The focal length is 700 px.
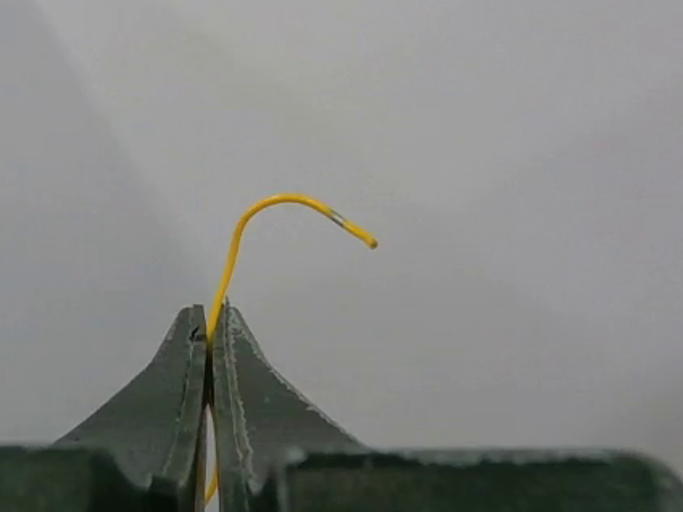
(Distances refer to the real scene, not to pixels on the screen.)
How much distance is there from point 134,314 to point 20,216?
20.4 centimetres

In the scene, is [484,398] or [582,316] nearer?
[582,316]

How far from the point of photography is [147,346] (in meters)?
0.828

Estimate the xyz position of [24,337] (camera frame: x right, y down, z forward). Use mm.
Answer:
(-435, 113, 905)

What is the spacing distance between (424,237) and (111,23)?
15.68 inches

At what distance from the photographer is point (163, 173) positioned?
745mm

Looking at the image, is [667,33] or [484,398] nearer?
[667,33]

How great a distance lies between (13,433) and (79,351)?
226 mm

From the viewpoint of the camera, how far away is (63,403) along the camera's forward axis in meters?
0.915

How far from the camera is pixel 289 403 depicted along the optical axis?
0.306 feet

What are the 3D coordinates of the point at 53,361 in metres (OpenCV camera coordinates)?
(-0.390, 0.144, 0.899)

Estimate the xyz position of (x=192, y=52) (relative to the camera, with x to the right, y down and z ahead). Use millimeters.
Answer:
(-152, -208, 691)

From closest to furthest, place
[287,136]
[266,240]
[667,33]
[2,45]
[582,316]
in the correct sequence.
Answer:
[667,33] < [582,316] < [287,136] < [266,240] < [2,45]

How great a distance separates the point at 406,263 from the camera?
2.224ft

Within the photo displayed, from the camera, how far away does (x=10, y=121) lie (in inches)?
31.61

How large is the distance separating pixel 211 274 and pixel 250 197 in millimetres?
106

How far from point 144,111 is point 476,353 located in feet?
1.377

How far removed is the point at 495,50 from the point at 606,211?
0.518ft

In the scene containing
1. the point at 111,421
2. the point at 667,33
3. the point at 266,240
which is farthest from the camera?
the point at 266,240

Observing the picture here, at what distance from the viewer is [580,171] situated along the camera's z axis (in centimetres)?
60.0

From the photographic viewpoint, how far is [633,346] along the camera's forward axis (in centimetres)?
62.7

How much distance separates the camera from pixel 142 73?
2.355ft

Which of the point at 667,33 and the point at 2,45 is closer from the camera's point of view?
the point at 667,33
